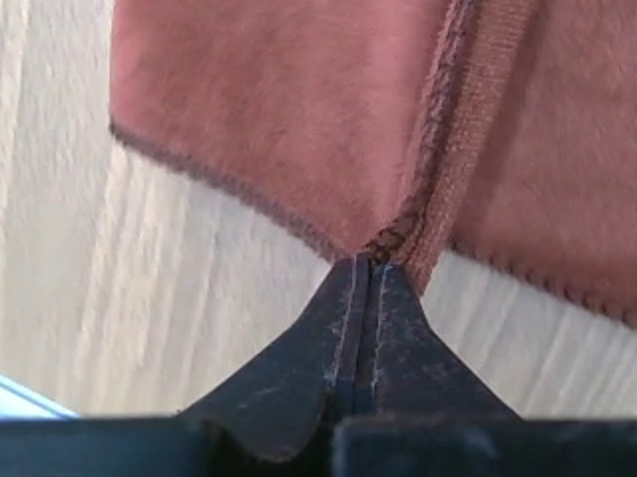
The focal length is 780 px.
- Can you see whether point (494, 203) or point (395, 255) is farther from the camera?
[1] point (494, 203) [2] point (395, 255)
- 1
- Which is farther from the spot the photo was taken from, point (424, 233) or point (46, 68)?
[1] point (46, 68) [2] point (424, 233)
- 1
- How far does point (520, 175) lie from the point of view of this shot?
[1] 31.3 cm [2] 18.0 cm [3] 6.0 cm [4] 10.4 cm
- 2
